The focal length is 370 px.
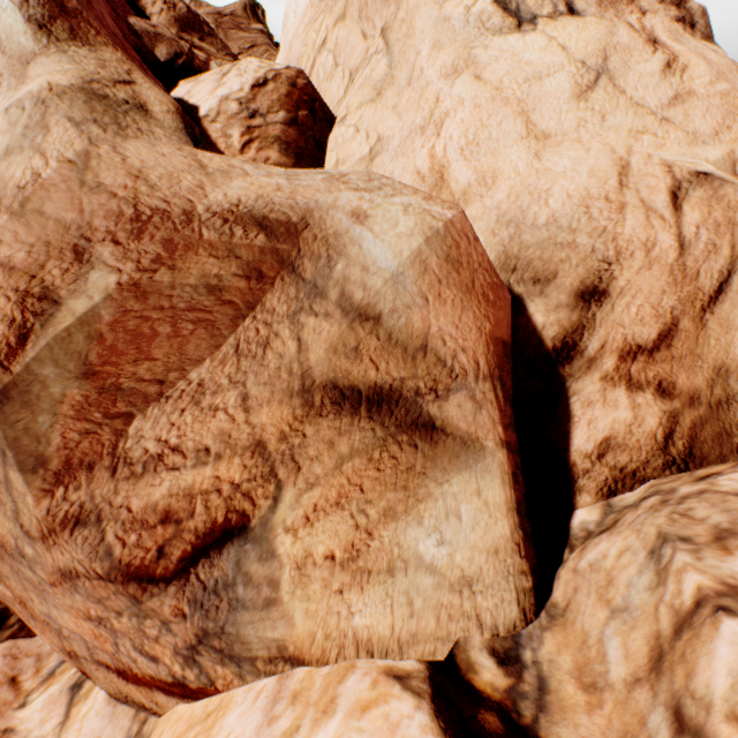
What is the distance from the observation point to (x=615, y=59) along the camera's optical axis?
641cm

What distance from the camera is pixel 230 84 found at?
7.41 metres

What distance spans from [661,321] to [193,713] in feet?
22.7

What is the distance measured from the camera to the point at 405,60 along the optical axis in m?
7.11

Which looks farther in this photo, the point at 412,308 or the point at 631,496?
the point at 631,496

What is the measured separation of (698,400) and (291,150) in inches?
313

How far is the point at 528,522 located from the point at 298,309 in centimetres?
349

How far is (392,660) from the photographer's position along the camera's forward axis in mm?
3336

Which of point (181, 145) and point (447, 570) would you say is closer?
point (447, 570)

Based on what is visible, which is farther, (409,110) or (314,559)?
(409,110)

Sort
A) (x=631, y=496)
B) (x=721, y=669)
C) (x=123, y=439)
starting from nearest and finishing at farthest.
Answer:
(x=721, y=669) → (x=123, y=439) → (x=631, y=496)

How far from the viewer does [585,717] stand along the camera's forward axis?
2.60 meters

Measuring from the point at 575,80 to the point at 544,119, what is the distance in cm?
96

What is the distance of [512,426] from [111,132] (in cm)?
550

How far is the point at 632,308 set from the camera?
4.79 m

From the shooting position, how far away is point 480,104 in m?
6.18

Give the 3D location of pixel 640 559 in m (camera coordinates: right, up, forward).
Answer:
(2.36, -1.66, 3.21)

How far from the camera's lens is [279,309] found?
4.14 metres

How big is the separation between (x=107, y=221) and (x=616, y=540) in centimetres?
599

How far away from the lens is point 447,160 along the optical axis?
5895mm

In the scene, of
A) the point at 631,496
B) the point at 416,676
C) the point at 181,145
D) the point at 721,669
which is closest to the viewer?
the point at 721,669

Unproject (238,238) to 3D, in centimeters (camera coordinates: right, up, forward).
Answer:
(-141, 141, 399)

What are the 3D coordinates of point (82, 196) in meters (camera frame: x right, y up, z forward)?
(-2.81, 1.69, 3.62)
